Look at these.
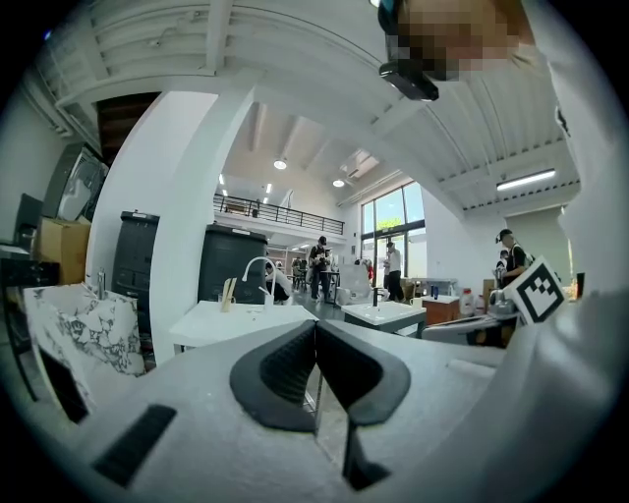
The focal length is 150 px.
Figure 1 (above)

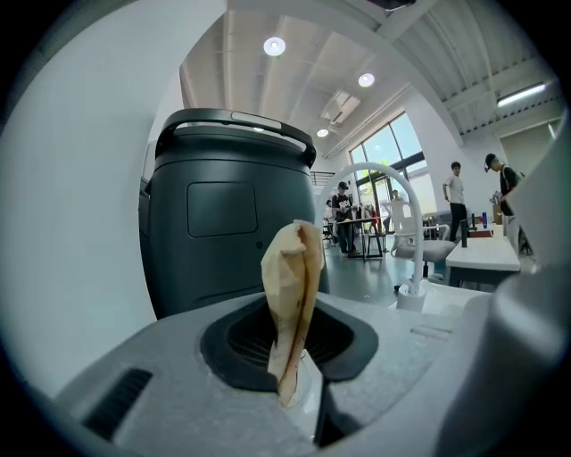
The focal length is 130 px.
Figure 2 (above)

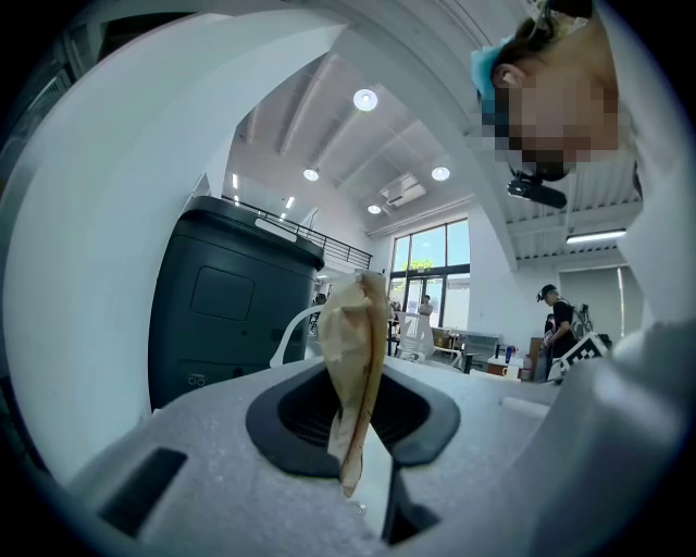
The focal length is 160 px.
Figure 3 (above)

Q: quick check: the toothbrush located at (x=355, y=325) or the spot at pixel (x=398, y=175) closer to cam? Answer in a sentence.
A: Of the spot at pixel (x=398, y=175) and the toothbrush located at (x=355, y=325), the one nearer the lens is the toothbrush located at (x=355, y=325).
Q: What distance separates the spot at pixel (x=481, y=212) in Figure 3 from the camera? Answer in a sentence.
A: Relative to the camera, the spot at pixel (x=481, y=212) in Figure 3 sits at a depth of 395 centimetres.
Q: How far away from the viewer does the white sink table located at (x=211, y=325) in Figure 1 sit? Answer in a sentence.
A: The white sink table located at (x=211, y=325) in Figure 1 is at a depth of 55 centimetres.
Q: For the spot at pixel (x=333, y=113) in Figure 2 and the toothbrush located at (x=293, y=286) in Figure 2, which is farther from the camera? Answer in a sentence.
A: Depth comparison of the spot at pixel (x=333, y=113) in Figure 2 and the toothbrush located at (x=293, y=286) in Figure 2: the farther is the spot at pixel (x=333, y=113) in Figure 2.
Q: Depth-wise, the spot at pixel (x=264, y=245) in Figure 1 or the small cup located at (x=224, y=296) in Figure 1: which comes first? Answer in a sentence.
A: Measured from the camera, the closer of the spot at pixel (x=264, y=245) in Figure 1 and the small cup located at (x=224, y=296) in Figure 1 is the small cup located at (x=224, y=296) in Figure 1.
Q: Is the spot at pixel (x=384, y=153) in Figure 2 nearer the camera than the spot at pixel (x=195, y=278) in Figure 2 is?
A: no
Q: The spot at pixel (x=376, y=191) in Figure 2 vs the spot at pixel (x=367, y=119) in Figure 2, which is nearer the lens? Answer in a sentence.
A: Of the spot at pixel (x=376, y=191) in Figure 2 and the spot at pixel (x=367, y=119) in Figure 2, the shallower in depth is the spot at pixel (x=367, y=119) in Figure 2.
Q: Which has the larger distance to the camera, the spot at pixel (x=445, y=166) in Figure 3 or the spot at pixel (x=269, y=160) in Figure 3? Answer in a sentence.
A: Comparing the spot at pixel (x=445, y=166) in Figure 3 with the spot at pixel (x=269, y=160) in Figure 3, the object at greater depth is the spot at pixel (x=269, y=160) in Figure 3.
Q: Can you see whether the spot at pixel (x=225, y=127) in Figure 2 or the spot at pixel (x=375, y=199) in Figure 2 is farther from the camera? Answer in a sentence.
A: Seen from the camera, of the spot at pixel (x=225, y=127) in Figure 2 and the spot at pixel (x=375, y=199) in Figure 2 the further one is the spot at pixel (x=375, y=199) in Figure 2.
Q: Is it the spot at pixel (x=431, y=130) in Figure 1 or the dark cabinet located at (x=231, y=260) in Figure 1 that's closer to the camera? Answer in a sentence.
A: When the spot at pixel (x=431, y=130) in Figure 1 and the dark cabinet located at (x=231, y=260) in Figure 1 are compared by distance to the camera, the closer is the dark cabinet located at (x=231, y=260) in Figure 1.
